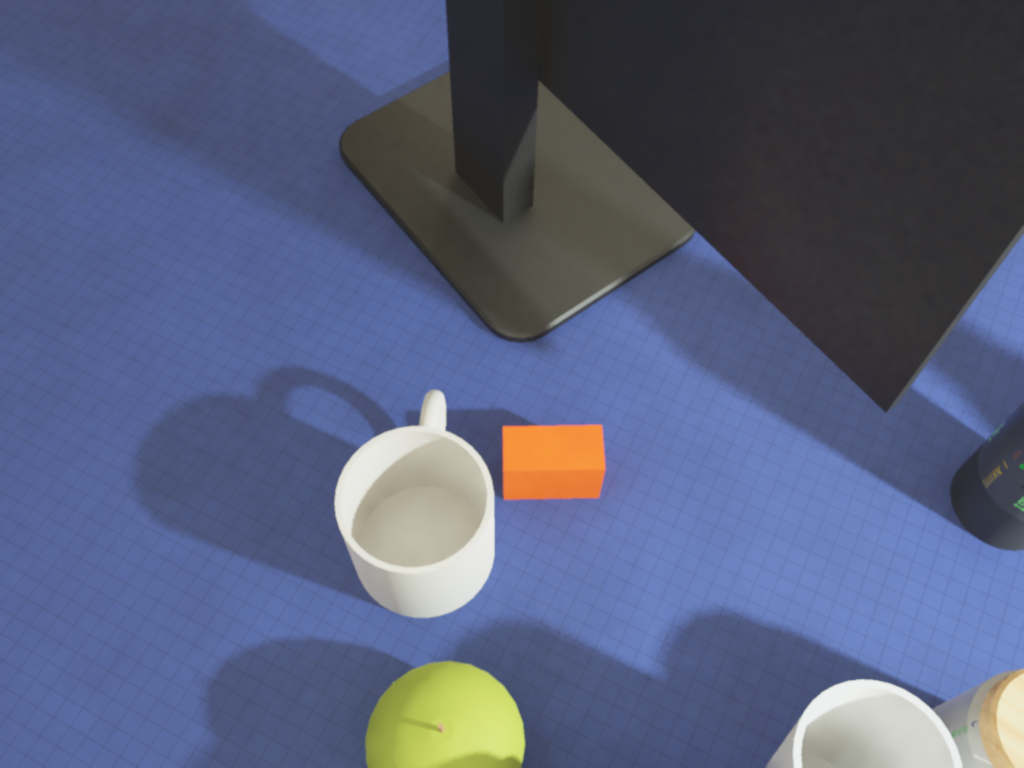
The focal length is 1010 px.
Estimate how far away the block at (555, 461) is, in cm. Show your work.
Actual size ≈ 5.6 cm
Opposite edges: (503, 463), (604, 461)
Size in the image = √((604 − 503)² + (463 − 461)²) = 101 px
Depth = focal length × actual size / size in the image = 1010 × 5.6 / 101 = 56.0 cm
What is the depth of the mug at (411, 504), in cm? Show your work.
Actual size ≈ 10.5 cm
Opposite edges: (372, 439), (469, 599)
Size in the image = √((469 − 372)² + (599 − 439)²) = 187 px
Depth = focal length × actual size / size in the image = 1010 × 10.5 / 187 = 56.7 cm
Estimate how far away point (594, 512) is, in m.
0.586
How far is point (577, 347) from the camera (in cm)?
63.9
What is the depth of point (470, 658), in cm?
54.4
